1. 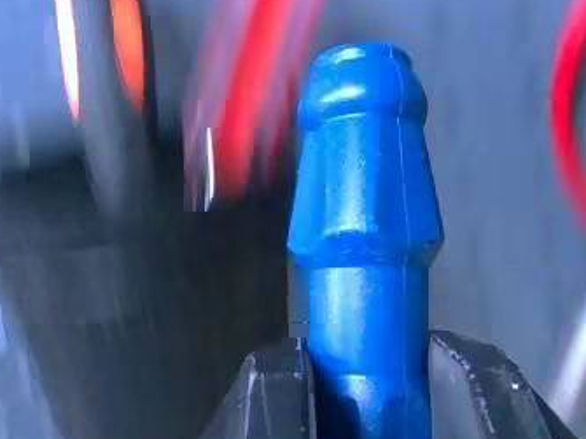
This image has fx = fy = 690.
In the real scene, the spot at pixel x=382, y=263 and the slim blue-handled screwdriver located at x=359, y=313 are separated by 0.8cm, point to point.
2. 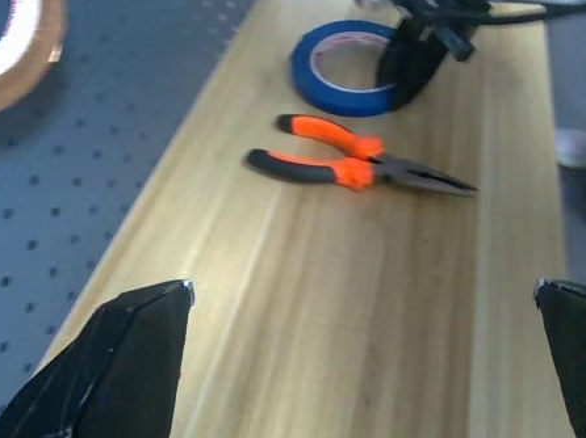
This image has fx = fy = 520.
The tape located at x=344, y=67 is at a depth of 47.0cm.
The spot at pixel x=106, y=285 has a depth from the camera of 32.9cm.
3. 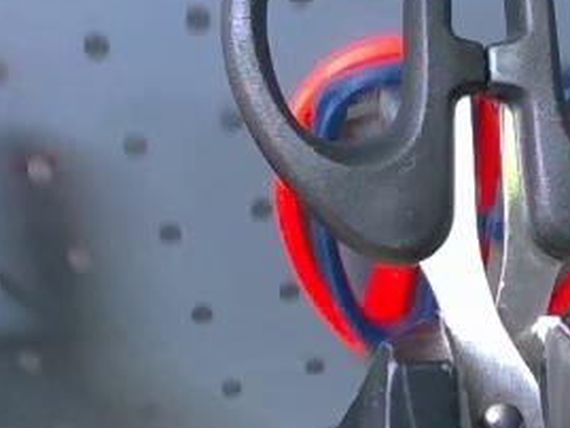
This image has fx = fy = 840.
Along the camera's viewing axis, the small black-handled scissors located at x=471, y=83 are 9.9cm out.
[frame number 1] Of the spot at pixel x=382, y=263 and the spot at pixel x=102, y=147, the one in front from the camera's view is the spot at pixel x=382, y=263.
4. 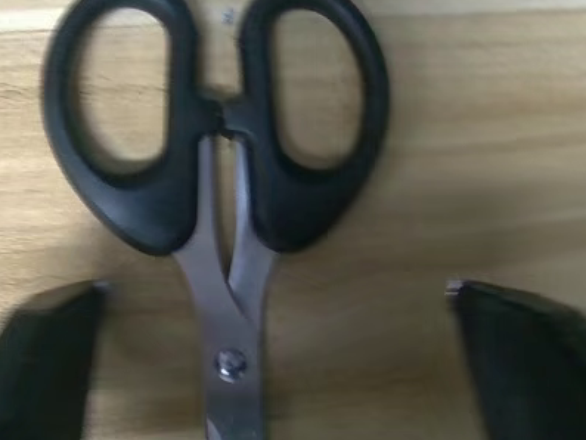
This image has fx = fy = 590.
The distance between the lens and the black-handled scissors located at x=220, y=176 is 11.5cm.
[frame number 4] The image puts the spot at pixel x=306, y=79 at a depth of 12.3cm.
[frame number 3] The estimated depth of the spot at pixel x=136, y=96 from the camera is 20.6cm.
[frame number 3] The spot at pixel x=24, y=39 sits 20.3cm from the camera.
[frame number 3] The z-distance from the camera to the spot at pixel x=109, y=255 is 22.1cm.
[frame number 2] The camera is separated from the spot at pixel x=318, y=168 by 36.6cm.
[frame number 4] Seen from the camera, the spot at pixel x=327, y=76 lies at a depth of 12.4cm.
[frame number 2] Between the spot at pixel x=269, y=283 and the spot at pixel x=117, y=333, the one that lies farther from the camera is the spot at pixel x=269, y=283.
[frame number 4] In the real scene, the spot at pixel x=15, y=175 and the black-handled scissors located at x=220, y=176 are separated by 4.0cm, point to point.
